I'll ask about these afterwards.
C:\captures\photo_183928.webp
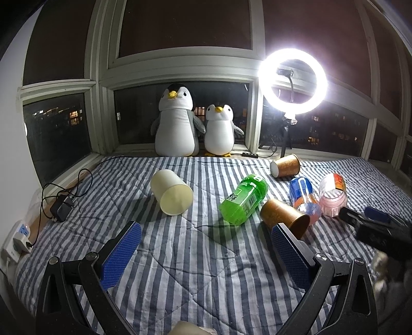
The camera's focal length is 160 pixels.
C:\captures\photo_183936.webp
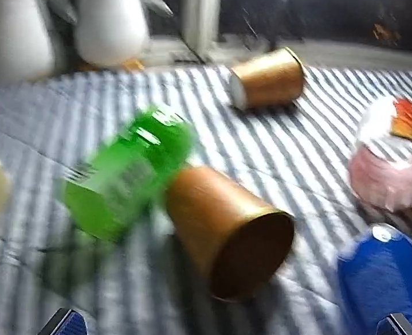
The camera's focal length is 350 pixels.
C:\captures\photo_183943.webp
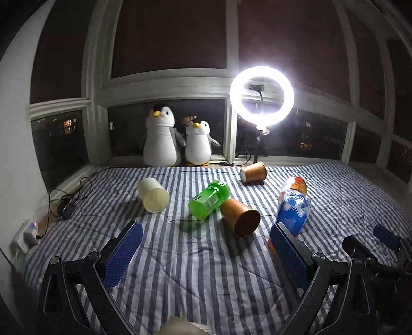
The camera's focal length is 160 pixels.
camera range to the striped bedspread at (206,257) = 29.3 centimeters
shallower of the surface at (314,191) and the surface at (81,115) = the surface at (314,191)
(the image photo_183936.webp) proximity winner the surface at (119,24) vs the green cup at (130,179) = the green cup at (130,179)
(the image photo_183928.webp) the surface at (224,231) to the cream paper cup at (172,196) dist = 12.5 centimeters
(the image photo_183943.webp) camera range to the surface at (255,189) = 54.6 centimeters
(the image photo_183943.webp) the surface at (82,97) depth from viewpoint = 57.2 centimeters
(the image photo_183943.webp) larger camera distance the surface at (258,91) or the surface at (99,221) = the surface at (258,91)
